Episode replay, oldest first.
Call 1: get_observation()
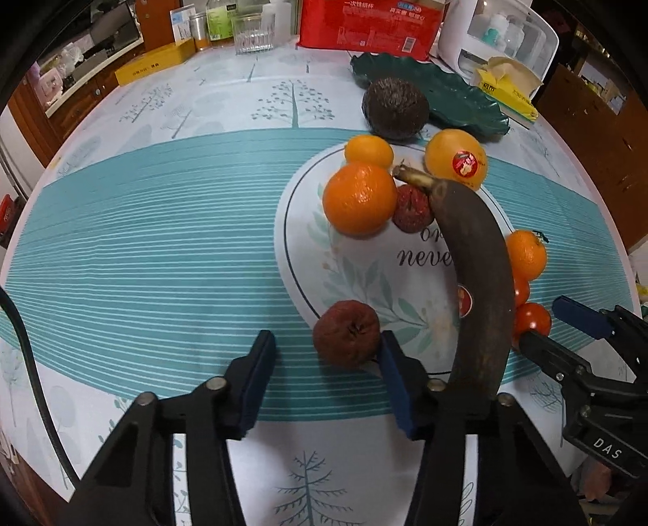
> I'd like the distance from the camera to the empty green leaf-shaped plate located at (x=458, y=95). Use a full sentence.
The z-distance from the camera to the empty green leaf-shaped plate located at (x=458, y=95) is 27.8 centimeters.
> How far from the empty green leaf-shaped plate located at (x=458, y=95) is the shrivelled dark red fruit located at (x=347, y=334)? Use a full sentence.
The estimated distance from the empty green leaf-shaped plate located at (x=458, y=95) to the shrivelled dark red fruit located at (x=347, y=334) is 41.4 centimeters.
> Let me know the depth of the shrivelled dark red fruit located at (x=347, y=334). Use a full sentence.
From the look of it, the shrivelled dark red fruit located at (x=347, y=334) is 10.4 centimeters from the camera.
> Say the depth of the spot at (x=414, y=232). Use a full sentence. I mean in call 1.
In camera coordinates, the spot at (x=414, y=232) has a depth of 15.7 centimeters.
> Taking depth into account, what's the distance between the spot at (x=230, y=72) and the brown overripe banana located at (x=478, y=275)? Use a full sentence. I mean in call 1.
The brown overripe banana located at (x=478, y=275) lies at a distance from the spot at (x=230, y=72) of about 41.7 centimeters.
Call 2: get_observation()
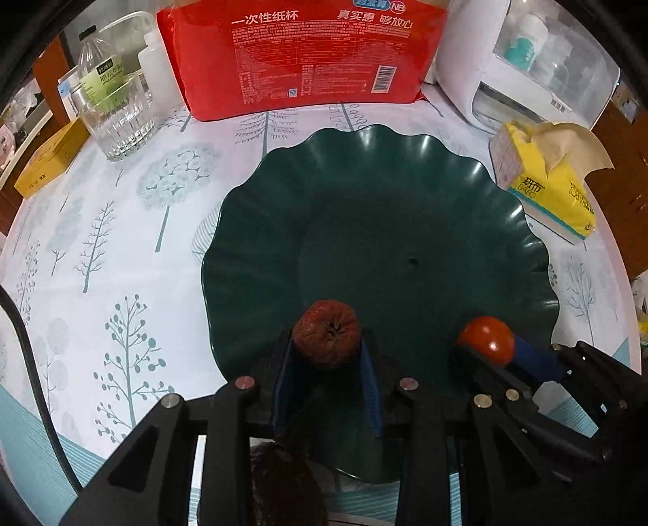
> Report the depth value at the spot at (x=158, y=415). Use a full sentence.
The depth of the spot at (x=158, y=415) is 5.7 centimeters.
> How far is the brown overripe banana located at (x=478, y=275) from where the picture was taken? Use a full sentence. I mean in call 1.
The brown overripe banana located at (x=478, y=275) lies at roughly 11.1 centimeters from the camera.
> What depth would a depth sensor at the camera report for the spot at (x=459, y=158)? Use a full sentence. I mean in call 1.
The estimated depth of the spot at (x=459, y=158) from the camera is 14.7 centimeters.
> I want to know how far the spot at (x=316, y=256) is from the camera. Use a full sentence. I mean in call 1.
The estimated depth of the spot at (x=316, y=256) from the camera is 15.0 centimeters.
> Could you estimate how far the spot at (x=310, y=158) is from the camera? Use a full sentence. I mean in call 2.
From the look of it, the spot at (x=310, y=158) is 16.6 centimeters from the camera.
